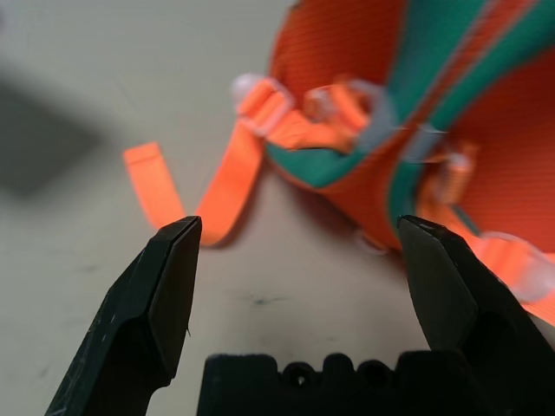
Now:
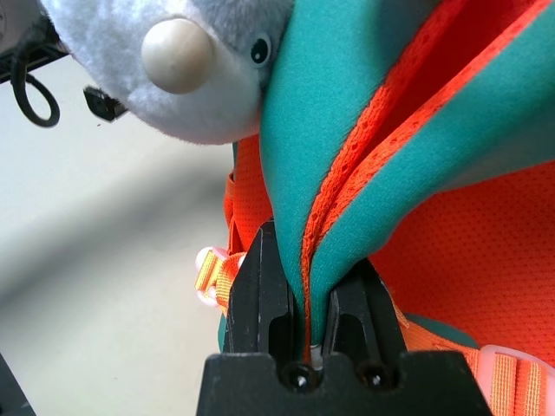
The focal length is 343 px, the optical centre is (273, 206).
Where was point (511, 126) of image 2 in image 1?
moved
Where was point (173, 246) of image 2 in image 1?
out of view
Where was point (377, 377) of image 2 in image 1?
on the gripper
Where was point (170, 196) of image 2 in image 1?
out of view
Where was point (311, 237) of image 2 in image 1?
moved
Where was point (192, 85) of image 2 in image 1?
out of view
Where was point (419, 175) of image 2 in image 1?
moved
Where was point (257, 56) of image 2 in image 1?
out of view
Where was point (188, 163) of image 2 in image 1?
out of view
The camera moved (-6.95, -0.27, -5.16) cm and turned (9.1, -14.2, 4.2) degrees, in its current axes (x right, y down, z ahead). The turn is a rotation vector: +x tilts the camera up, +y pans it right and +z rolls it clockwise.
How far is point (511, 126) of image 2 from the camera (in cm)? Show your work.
Match in image 1: it moved, so can't triangulate
Estimated depth ≈ 6.3 cm
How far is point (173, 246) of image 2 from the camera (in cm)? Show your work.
Match in image 1: out of view, so can't triangulate
Estimated depth ≈ 30.5 cm
